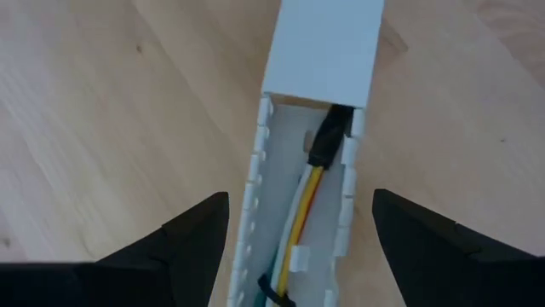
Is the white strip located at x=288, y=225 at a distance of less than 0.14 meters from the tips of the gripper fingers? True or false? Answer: True.
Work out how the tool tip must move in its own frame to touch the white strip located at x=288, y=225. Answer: Left by 0.002 meters, then down by 0.039 meters, then forward by 0.044 meters.
